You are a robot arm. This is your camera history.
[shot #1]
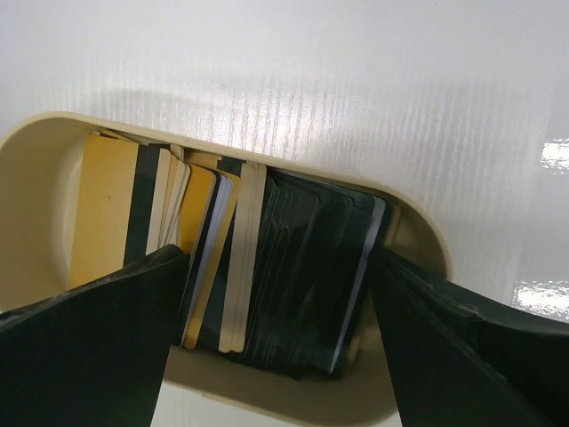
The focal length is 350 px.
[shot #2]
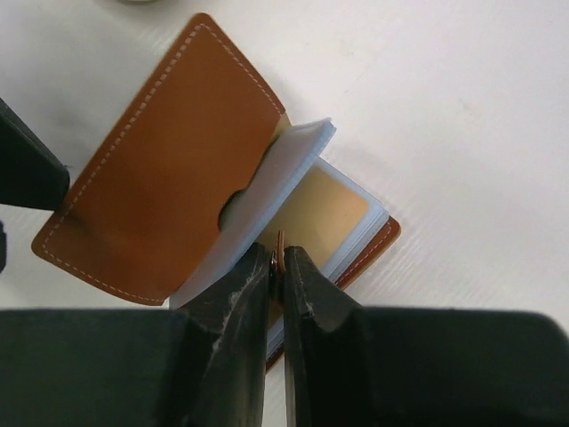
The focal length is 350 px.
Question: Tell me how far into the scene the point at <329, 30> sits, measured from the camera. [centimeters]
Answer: approx. 18.7 cm

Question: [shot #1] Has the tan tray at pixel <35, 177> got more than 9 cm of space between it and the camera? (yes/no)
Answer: yes

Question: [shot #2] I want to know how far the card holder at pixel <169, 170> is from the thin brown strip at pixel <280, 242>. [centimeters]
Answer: approx. 5.2 cm

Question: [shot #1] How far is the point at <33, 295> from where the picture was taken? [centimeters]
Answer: approx. 15.9 cm

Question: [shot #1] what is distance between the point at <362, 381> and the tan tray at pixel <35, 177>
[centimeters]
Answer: approx. 16.9 cm

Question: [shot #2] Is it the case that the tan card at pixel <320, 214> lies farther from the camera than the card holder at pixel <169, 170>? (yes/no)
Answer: yes

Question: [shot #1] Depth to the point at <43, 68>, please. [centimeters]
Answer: approx. 17.0 cm

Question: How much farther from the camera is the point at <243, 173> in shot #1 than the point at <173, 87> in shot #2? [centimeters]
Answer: 2.3 cm

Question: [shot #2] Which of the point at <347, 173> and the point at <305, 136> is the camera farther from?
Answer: the point at <347, 173>

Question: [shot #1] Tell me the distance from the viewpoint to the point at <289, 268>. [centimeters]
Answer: approx. 14.6 cm

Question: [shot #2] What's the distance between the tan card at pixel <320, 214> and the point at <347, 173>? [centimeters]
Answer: approx. 4.1 cm

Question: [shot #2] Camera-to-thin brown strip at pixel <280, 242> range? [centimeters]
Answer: approx. 14.3 cm

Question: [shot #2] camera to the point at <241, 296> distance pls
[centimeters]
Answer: approx. 8.7 cm

